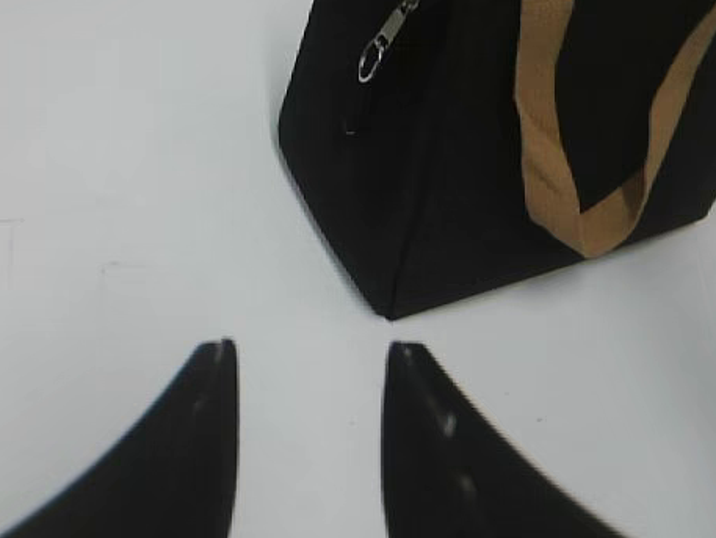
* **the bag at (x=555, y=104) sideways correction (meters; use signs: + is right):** +0.104
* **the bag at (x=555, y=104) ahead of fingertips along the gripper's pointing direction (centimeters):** 21.7
